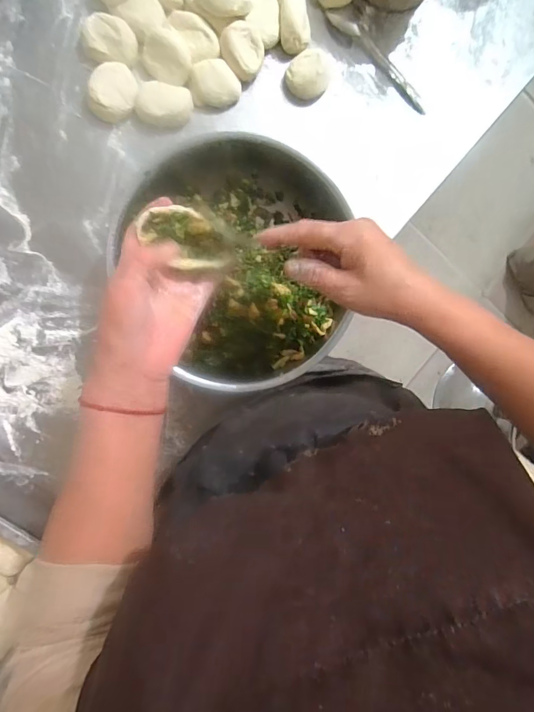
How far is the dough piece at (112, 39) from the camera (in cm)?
43.1
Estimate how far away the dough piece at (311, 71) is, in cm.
46.6
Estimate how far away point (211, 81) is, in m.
0.44
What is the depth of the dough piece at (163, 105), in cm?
44.5
